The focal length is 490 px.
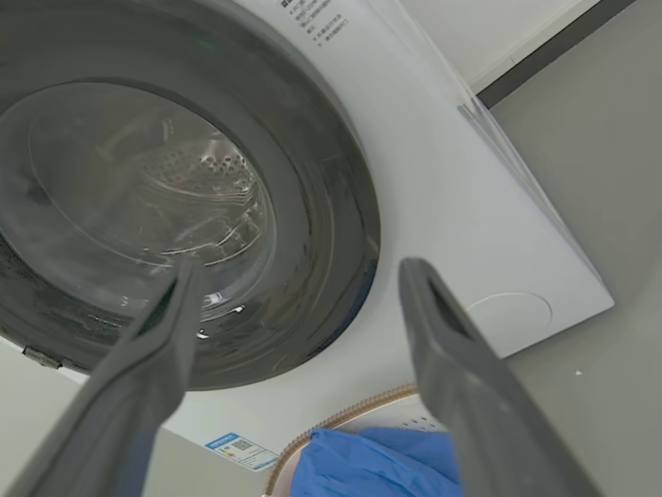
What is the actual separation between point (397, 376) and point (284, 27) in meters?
0.459

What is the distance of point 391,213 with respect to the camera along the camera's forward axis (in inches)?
19.35

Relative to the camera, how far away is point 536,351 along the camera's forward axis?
662 millimetres

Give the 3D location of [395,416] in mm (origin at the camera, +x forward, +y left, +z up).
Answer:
(589, -73, -197)

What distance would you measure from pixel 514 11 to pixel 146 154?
78.5cm

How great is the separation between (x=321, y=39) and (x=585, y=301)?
423 millimetres

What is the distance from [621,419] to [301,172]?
43.5cm

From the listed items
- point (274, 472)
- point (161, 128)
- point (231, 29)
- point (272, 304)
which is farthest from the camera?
point (274, 472)

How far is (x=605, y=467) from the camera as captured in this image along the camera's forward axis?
52.9 centimetres

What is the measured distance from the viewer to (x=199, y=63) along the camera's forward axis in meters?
0.359

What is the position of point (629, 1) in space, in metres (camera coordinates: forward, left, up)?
(0.937, -0.550, 0.458)

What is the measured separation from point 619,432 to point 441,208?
0.311 metres

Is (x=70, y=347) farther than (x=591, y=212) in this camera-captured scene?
No

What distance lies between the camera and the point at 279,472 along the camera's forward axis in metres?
0.626

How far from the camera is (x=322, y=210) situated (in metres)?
0.448

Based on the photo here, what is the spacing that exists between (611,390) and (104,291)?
60.4 cm

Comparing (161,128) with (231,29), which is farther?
(161,128)

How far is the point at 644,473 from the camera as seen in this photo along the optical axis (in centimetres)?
50.3

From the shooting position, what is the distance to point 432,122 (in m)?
0.431

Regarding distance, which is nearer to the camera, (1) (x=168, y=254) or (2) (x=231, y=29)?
(2) (x=231, y=29)

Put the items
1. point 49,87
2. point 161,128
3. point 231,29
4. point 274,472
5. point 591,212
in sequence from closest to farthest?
point 231,29 < point 49,87 < point 161,128 < point 274,472 < point 591,212

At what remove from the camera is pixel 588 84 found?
0.902 meters

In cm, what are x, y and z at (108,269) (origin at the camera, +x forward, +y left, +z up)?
(58.8, 27.6, -2.5)
